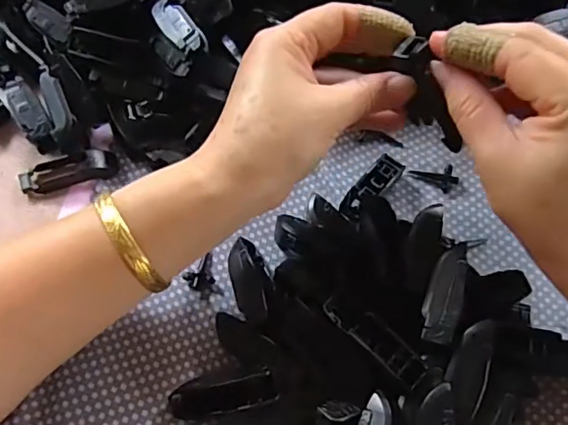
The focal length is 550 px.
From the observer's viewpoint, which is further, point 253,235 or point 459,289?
point 253,235

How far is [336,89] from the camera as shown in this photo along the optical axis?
25.5 cm

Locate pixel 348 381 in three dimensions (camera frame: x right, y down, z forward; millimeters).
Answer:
(31, 82, 269)

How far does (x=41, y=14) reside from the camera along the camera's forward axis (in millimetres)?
351

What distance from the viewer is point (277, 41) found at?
0.835ft

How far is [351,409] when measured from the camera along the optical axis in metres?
0.257

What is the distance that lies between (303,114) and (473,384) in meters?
0.147

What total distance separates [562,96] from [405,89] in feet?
0.241

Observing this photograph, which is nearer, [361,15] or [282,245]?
[361,15]

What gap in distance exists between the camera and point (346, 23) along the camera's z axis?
0.864 feet

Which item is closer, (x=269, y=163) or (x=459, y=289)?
(x=269, y=163)

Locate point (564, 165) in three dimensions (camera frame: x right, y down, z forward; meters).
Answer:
(0.112, -0.019, 0.222)

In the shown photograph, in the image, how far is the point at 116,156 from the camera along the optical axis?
0.349 m

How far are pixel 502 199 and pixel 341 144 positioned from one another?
0.456 ft

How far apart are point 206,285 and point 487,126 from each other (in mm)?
168

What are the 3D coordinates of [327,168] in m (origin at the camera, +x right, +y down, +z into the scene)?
(0.027, -0.028, 0.350)

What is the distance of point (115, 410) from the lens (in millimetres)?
283

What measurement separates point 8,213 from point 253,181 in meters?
0.175

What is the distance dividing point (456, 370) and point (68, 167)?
0.819 feet

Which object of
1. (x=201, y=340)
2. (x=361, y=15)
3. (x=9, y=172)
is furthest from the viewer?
(x=9, y=172)

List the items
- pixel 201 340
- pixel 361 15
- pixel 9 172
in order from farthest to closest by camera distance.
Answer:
pixel 9 172 > pixel 201 340 > pixel 361 15

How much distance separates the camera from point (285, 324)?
289 millimetres

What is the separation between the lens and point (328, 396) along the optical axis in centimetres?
27.1
